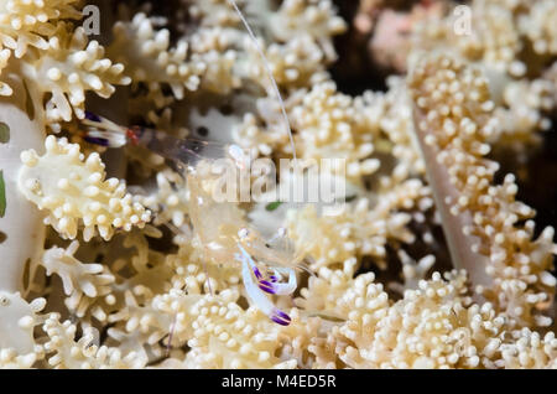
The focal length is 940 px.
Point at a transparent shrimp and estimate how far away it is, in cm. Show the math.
Position in the image: (214, 214)
Opposite edges: (88, 113), (289, 323)
Span in pixels = sqrt((289 - 88)^2 + (323 - 113)^2) = 291 px
Physical span ≈ 2.5 cm
Depth = focal length * physical span / span in pixels = 940 * 2.5 / 291 = 8.1 cm
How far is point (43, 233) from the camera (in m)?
0.074
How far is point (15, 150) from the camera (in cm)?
7.3
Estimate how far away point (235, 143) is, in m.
0.088
